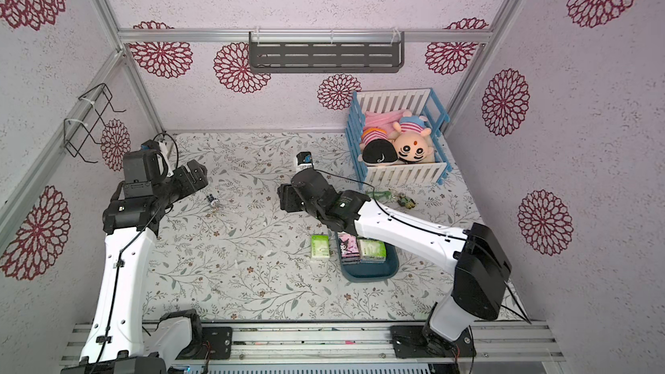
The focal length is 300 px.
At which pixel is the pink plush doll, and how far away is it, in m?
(380, 124), 1.139 m
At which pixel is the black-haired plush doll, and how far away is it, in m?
(378, 150), 1.016 m
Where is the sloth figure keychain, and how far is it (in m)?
(407, 202), 1.009 m
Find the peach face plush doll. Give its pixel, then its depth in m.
(410, 135), 1.042 m
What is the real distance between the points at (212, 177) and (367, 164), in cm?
55.7
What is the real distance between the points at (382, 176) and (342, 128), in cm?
32.4
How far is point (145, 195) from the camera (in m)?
0.54
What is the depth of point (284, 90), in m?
1.14
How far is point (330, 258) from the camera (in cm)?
89.4
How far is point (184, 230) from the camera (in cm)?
96.2
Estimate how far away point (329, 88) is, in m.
1.14
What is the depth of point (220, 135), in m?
1.24
